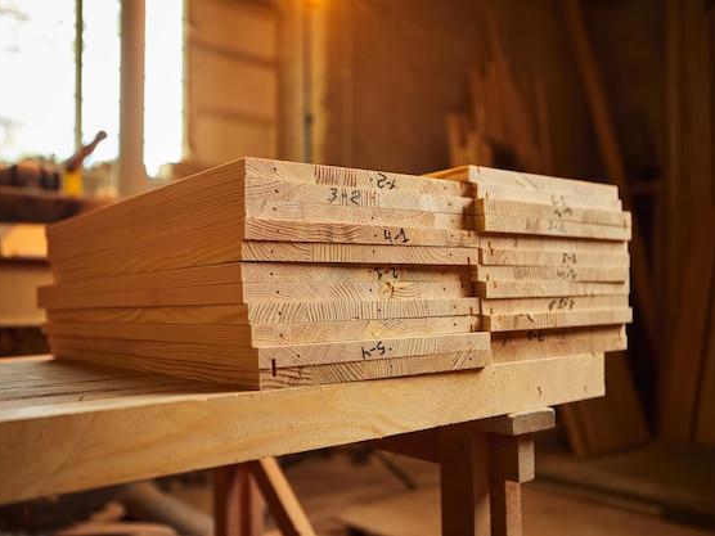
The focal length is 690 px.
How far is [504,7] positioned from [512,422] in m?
6.32

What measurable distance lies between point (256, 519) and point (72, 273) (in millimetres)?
1108

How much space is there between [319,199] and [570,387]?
934 millimetres

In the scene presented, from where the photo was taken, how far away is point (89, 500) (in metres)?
3.77

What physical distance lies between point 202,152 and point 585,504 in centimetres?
397

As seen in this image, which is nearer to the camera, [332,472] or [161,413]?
[161,413]

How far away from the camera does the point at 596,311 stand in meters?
1.89

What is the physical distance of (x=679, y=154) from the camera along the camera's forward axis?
241 inches

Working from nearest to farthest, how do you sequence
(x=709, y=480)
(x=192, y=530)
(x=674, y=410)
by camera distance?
(x=192, y=530) → (x=709, y=480) → (x=674, y=410)

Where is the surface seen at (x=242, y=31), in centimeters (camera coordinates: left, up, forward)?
(102, 209, 611)

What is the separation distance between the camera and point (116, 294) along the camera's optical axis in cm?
177

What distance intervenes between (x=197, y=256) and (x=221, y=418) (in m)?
0.36

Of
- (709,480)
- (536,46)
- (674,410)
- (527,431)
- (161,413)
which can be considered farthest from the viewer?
(536,46)

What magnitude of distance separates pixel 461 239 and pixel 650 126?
610cm

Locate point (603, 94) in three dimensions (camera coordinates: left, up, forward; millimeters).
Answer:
(-2389, 1685, 6741)

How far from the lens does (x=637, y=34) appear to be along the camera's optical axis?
705 centimetres

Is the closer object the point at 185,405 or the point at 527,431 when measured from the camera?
the point at 185,405

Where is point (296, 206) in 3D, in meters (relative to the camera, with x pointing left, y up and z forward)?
(0.12, 0.12, 1.35)

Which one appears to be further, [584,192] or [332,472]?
[332,472]

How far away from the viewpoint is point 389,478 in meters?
5.06

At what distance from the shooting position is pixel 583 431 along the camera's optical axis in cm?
534

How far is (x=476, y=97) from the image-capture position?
6.41 meters

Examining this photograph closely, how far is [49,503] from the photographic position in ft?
12.3
